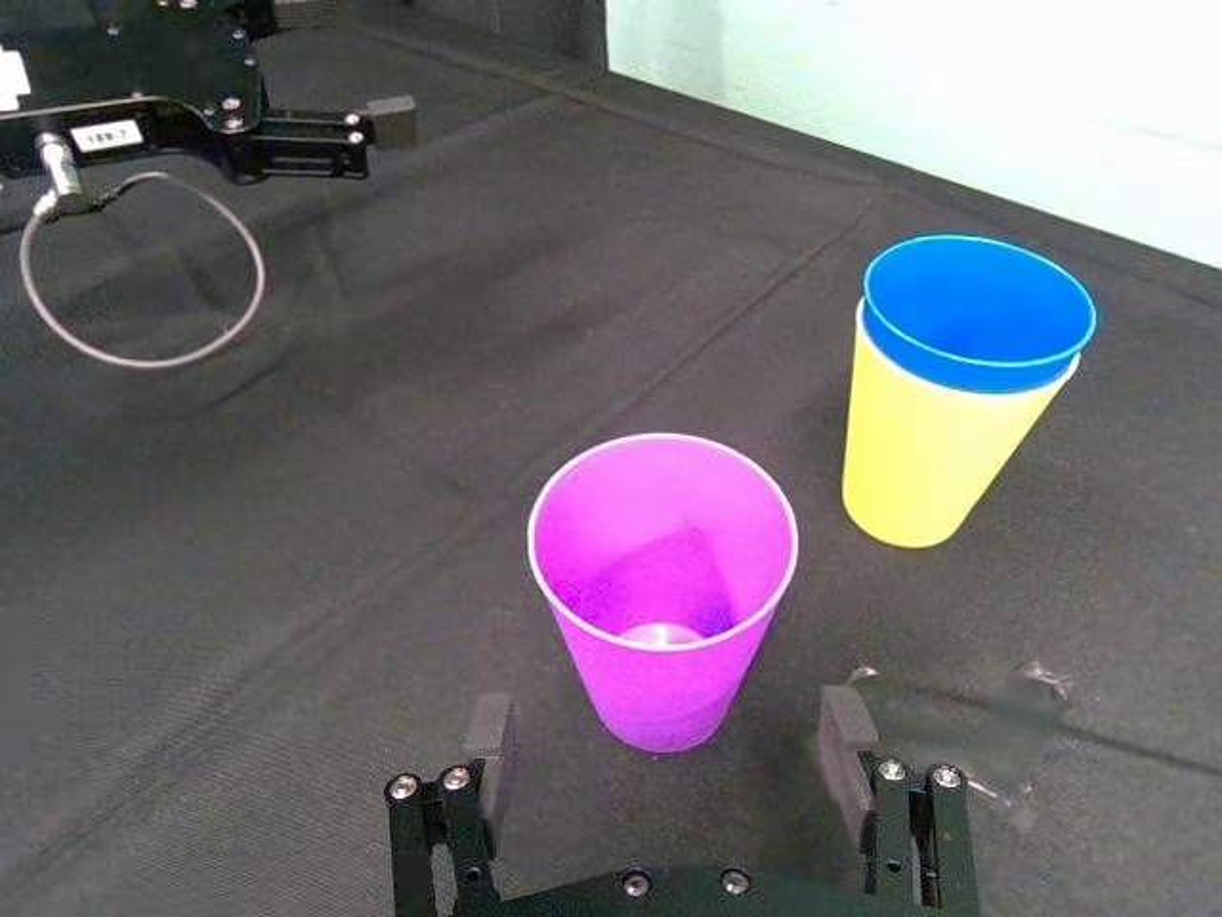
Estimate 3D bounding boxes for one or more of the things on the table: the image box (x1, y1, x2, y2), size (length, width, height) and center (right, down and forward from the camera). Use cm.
1. yellow cup: [842, 302, 1081, 548], [5.9, 2.1, 8.0], [10.0, 0.3, 24.3] cm
2. purple cup: [529, 434, 798, 753], [6.3, 6.2, 8.3], [1.3, 4.4, 20.9] cm

